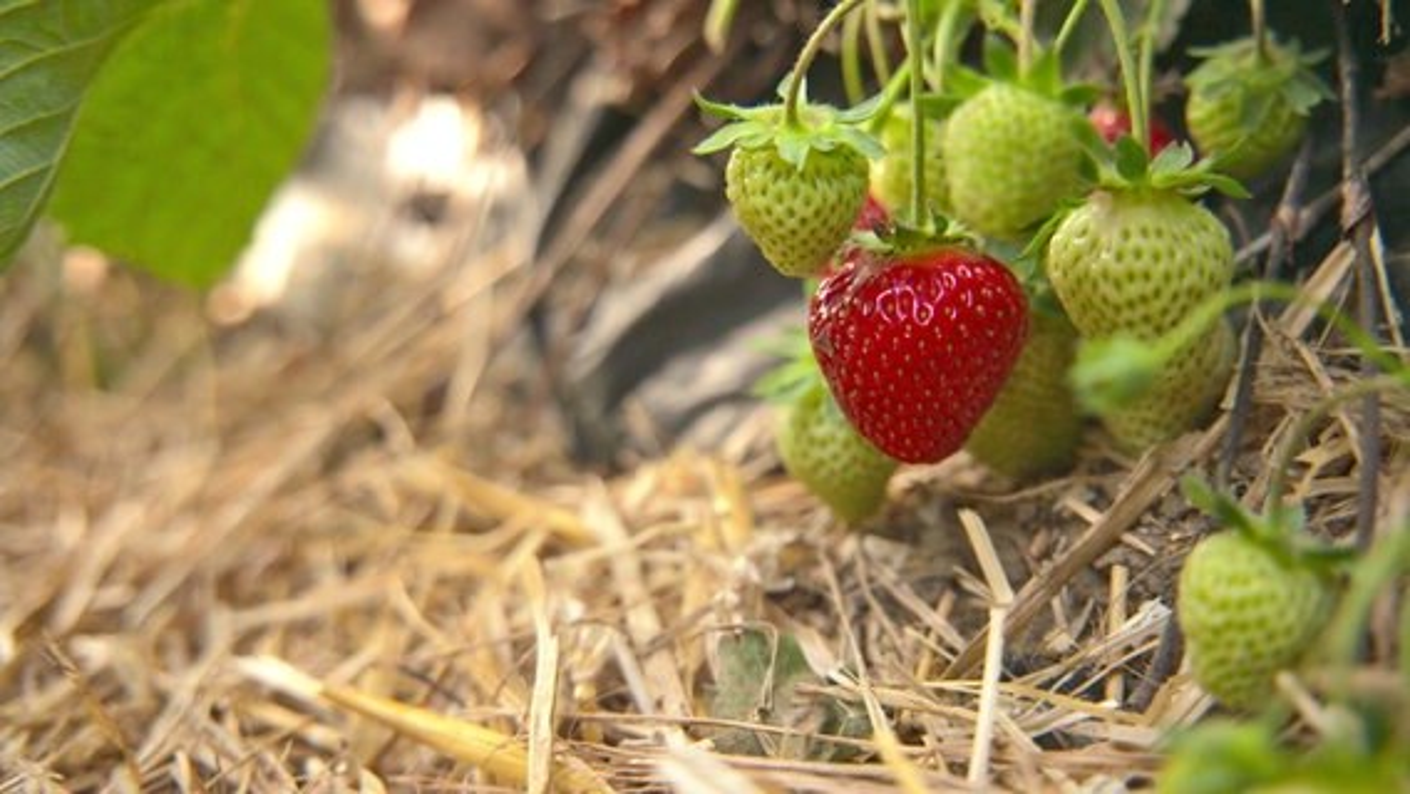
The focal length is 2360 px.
Between the point at (1259, 549) and the point at (1028, 668), the object deeper in the scene is the point at (1028, 668).
The green sepal seen at (790, 135) is at a depth of 374 mm.
From the camera's viewpoint, the farther of the unripe green strawberry seen at (1138, 261) and the point at (35, 599) is the point at (35, 599).
Looking through the camera, the point at (1138, 631) is about 370 mm away.
